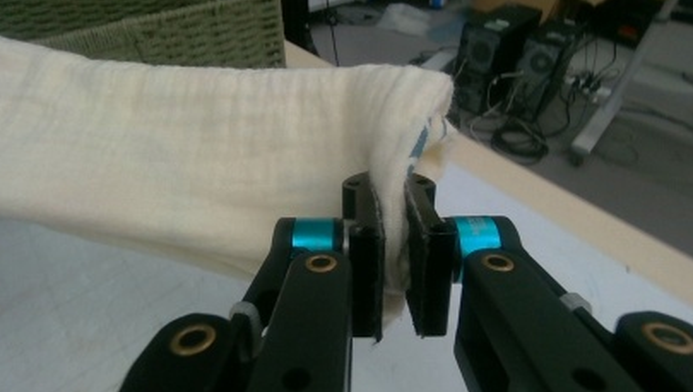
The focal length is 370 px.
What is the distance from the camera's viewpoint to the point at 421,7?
2643 millimetres

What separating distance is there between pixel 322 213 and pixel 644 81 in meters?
2.44

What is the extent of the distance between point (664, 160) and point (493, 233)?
185.2 centimetres

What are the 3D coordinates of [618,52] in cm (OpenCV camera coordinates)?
(157.3, -83.2, 212.0)

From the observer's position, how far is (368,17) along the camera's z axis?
249.8cm

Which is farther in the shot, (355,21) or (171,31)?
(355,21)

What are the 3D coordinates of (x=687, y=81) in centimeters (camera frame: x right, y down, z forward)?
(177.6, -59.9, 192.0)

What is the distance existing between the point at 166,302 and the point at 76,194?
128 mm

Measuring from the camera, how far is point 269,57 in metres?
0.42

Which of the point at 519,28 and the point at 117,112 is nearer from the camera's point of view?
the point at 117,112

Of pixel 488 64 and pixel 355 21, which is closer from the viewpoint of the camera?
pixel 488 64

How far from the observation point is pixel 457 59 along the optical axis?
5.133ft

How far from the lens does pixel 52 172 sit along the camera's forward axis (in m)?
0.16

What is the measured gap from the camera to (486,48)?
1455 mm

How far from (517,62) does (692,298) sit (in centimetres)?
151.5

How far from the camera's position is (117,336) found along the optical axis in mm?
241

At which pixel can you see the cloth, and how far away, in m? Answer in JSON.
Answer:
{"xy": [182, 158], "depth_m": 0.160}

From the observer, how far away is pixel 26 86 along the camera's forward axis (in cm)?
16.1
